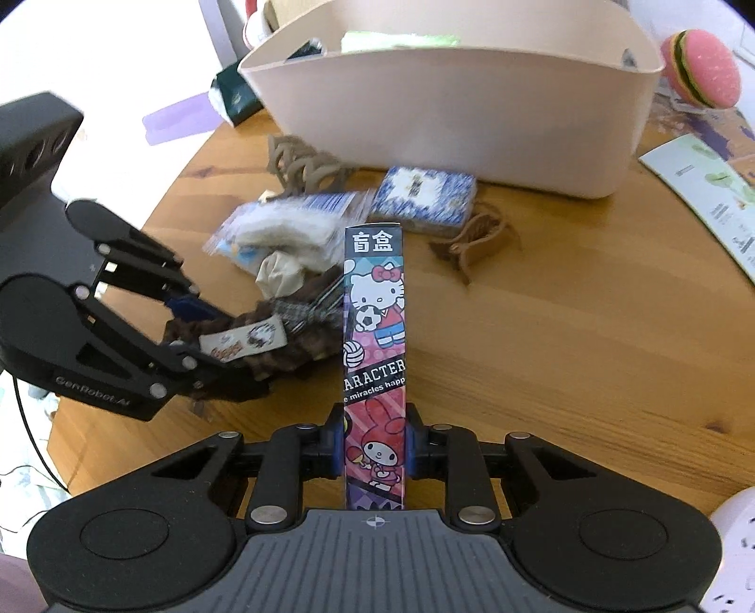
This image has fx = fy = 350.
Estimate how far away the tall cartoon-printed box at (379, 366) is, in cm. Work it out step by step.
Actual size ≈ 2.0 cm
Endpoints: (344, 366), (405, 366)
Apparent size = 405 − 344 = 61 px
Depth = focal length × actual size ÷ apparent size = 350 × 2.0 ÷ 61 = 11.5 cm
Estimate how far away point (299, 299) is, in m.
0.181
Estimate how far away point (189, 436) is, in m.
0.216
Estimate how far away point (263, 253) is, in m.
0.228
